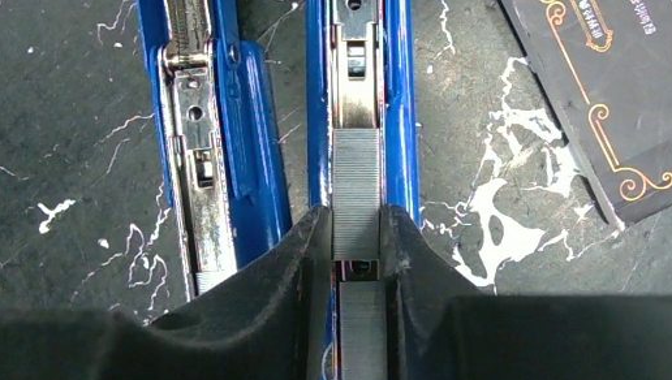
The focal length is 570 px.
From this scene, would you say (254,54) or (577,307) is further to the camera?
(254,54)

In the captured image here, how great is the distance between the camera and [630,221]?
16.7cm

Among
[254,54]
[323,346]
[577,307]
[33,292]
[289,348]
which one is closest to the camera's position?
[577,307]

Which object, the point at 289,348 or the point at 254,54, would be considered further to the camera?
the point at 254,54

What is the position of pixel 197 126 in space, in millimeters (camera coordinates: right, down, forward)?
(-38, -18, 160)

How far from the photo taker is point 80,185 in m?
0.195

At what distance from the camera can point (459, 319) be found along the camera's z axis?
0.126 ft

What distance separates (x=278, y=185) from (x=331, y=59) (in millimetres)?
47

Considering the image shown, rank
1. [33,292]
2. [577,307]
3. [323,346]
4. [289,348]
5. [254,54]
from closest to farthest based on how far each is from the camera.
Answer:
[577,307]
[289,348]
[323,346]
[254,54]
[33,292]

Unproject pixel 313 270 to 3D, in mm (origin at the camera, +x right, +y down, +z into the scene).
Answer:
(-5, 17, 123)

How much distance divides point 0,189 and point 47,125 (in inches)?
1.08

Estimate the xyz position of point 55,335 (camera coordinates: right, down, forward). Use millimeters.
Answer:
(-17, 9, 36)

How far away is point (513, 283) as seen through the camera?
0.600ft

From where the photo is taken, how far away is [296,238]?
4.68 inches

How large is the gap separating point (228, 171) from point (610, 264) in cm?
12.4

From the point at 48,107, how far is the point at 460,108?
0.443 ft

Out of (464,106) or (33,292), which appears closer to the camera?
(464,106)

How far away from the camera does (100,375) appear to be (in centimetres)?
4.0

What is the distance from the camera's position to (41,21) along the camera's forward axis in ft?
0.618

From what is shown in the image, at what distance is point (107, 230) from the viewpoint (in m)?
0.196

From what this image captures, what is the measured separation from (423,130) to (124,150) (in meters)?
0.098

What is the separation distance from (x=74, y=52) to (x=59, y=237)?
0.062m

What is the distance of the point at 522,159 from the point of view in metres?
0.177
